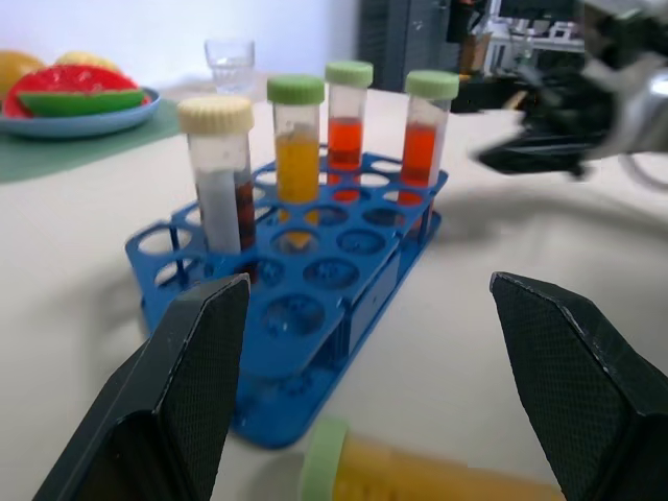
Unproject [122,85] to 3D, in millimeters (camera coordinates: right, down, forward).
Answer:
(-262, -209, 507)

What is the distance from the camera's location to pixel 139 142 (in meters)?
0.477

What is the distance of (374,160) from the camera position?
33.9cm

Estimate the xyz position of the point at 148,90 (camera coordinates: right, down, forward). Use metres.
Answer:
(-0.256, -0.225, 0.565)

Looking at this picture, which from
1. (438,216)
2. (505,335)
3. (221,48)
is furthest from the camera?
(221,48)

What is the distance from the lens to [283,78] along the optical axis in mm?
237

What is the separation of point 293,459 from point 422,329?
10.3 cm

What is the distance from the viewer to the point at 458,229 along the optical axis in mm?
333

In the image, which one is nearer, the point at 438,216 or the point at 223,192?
the point at 223,192

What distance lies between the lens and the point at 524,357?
87 millimetres

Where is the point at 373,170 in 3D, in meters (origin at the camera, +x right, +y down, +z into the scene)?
(0.030, -0.064, 0.319)

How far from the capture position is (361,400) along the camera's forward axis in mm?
192

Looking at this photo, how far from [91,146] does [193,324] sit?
477mm

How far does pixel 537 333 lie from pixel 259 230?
0.179 m

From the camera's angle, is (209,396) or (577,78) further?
(577,78)

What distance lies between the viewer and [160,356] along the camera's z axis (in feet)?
0.212

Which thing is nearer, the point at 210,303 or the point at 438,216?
the point at 210,303

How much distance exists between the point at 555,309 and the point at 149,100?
1.930 ft

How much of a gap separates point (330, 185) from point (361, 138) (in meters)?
0.050

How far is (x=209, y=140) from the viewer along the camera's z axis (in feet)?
0.598

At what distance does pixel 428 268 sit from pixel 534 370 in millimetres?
205

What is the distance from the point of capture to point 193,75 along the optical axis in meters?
0.762

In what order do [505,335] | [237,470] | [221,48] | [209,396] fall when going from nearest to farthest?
[209,396] < [505,335] < [237,470] < [221,48]
